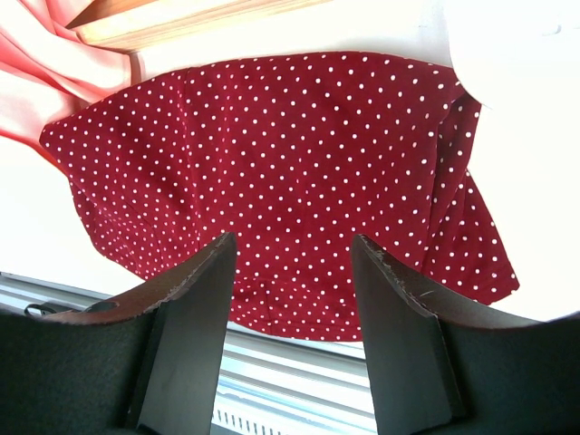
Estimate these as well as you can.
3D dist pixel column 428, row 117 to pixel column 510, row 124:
6.3 centimetres.
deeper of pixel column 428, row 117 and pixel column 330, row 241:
Pixel column 330, row 241.
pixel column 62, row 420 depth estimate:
5.0 centimetres.
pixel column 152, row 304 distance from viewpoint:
7.9 centimetres.
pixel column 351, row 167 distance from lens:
26.8 centimetres.
